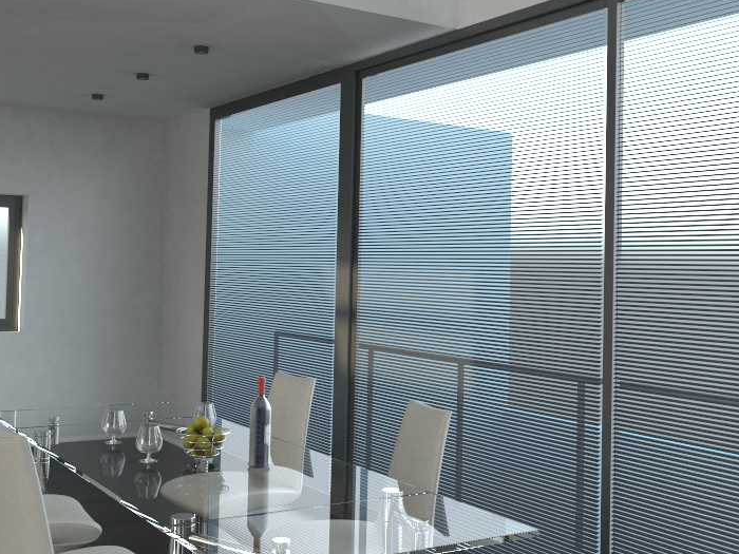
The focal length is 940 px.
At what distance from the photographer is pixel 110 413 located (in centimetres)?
377

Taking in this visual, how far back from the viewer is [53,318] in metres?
7.44

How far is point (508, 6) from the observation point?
14.5ft

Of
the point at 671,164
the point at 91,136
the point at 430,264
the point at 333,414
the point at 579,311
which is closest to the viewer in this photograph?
the point at 671,164

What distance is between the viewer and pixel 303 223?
598 cm

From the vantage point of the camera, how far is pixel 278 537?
2.56 metres

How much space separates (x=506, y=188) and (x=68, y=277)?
4.39 metres

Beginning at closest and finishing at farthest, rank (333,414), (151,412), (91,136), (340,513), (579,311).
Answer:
(340,513) → (579,311) → (151,412) → (333,414) → (91,136)

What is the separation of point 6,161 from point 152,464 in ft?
15.1

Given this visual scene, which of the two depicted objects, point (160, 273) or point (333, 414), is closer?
point (333, 414)

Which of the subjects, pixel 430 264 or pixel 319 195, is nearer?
pixel 430 264

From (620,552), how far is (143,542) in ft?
8.10

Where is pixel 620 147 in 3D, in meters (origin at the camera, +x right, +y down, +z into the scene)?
(1.02, -0.53, 3.86)

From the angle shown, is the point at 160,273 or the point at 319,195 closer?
the point at 319,195

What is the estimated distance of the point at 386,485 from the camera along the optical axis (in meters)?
3.22

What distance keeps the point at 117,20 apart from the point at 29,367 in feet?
12.1

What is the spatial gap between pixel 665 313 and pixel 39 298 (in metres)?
5.28

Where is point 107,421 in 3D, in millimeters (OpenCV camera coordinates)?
(-1059, 584, 3757)

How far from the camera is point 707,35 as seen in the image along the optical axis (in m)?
3.53

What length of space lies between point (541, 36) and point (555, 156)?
0.57m

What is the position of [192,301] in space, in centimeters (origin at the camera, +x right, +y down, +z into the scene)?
(-141, 19, 740)

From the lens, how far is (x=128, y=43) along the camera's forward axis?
16.8 ft

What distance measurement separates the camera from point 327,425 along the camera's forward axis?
5.70 meters
